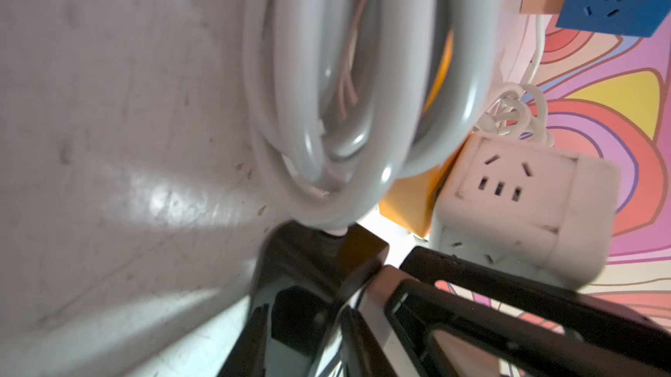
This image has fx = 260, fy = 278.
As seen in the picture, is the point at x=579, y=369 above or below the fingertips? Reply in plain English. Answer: The point at x=579, y=369 appears below the fingertips in the picture.
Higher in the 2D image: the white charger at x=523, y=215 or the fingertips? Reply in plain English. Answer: In the 2D image, the white charger at x=523, y=215 appears higher than the fingertips.
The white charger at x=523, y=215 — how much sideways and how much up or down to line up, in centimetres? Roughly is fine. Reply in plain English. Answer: Adjust 9 cm right and 3 cm up.
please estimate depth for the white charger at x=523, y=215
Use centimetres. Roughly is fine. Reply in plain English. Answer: It's 11 cm away.
